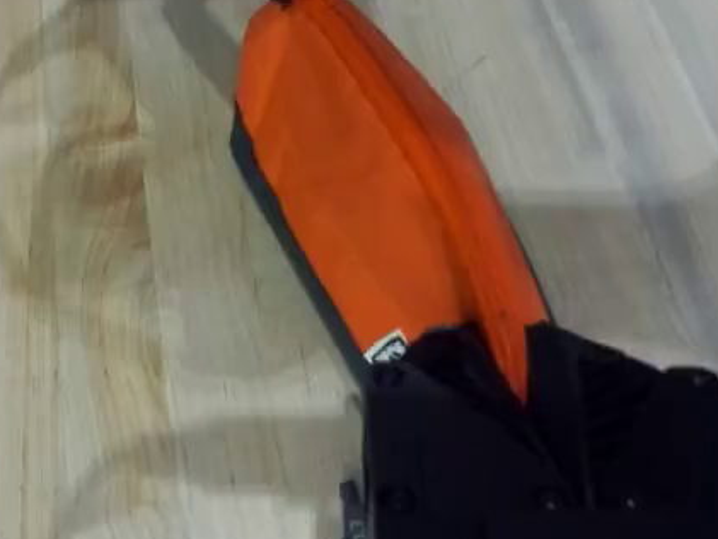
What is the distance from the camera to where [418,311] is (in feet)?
0.674

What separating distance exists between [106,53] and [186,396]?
0.194 meters

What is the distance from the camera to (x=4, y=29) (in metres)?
0.345

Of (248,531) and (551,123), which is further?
(551,123)

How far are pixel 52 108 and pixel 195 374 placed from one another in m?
0.166

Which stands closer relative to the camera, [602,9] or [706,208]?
[706,208]

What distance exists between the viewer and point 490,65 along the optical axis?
330 millimetres

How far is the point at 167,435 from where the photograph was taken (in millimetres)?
263

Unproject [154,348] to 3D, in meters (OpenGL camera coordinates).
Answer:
(-0.092, -0.036, -0.277)

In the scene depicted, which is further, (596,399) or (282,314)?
(282,314)

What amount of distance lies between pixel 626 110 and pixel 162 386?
263 millimetres

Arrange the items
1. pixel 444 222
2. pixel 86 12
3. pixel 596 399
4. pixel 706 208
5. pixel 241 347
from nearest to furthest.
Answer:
pixel 596 399, pixel 444 222, pixel 241 347, pixel 706 208, pixel 86 12

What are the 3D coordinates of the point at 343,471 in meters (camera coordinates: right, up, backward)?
(-0.006, -0.084, -0.256)

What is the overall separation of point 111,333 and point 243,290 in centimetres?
6.2

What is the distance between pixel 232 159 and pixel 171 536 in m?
0.176

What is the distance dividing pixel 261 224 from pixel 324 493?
0.417 feet

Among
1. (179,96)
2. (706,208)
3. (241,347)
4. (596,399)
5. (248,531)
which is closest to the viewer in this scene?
(596,399)

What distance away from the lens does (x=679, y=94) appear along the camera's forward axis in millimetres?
322

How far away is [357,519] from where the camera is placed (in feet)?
0.807

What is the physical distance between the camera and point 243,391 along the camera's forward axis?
0.269 meters

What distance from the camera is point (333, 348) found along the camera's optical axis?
0.276 metres

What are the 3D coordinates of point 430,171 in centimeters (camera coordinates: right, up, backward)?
(2.3, 3.1, -20.0)

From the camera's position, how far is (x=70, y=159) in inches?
12.35
